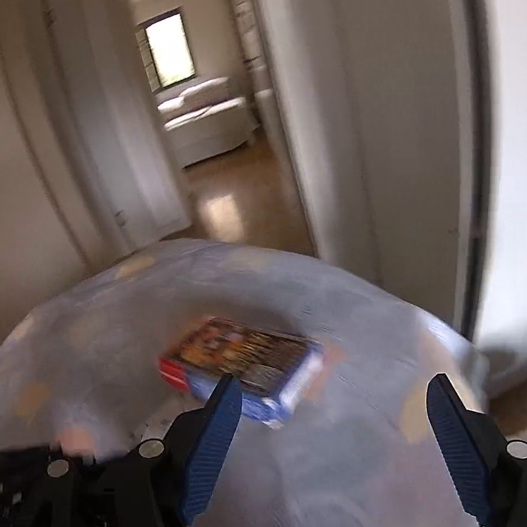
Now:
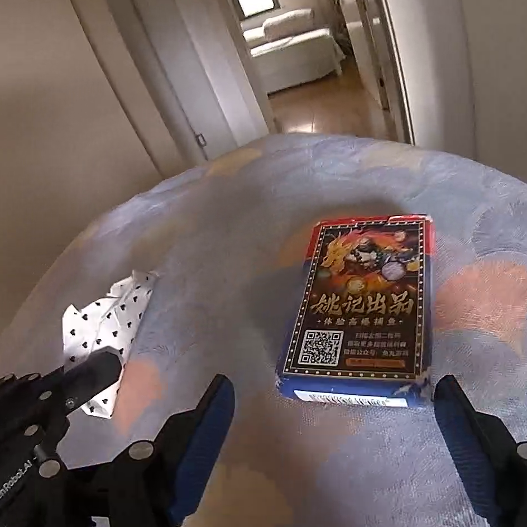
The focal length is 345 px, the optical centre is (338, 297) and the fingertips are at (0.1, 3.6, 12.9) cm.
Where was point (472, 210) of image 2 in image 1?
[296, 302]
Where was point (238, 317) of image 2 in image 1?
[142, 391]
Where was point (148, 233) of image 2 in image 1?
[72, 328]
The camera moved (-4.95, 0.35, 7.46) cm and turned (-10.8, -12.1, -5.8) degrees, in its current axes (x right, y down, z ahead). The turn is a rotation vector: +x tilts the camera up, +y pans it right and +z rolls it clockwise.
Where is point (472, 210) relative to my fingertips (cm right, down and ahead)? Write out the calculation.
Same point in image 1: (296, 302)
Lens distortion: too large to triangulate
Estimated depth ≈ 17.6 cm
Right of the camera ≈ 7.4 cm
Down from the camera ≈ -4.8 cm
Offset = (right, down, depth) − fingertips = (7.4, -4.8, 17.6) − (0.1, 3.6, 12.9) = (7.3, -8.4, 4.7) cm
Between the fingers? no
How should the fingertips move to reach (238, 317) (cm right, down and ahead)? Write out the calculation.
Same point in image 1: (142, 391)
Lens distortion: too large to triangulate
Estimated depth ≈ 17.5 cm
Right of the camera = (x − centre x) × depth / focal length = (238 − 338) × 17.5 / 345 = -5.1 cm
Down from the camera = (y − centre y) × depth / focal length = (317 − 297) × 17.5 / 345 = 1.0 cm
Offset = (right, down, depth) − fingertips = (-5.1, 1.0, 17.5) − (0.1, 3.6, 12.9) = (-5.2, -2.6, 4.6) cm
Between the fingers? no
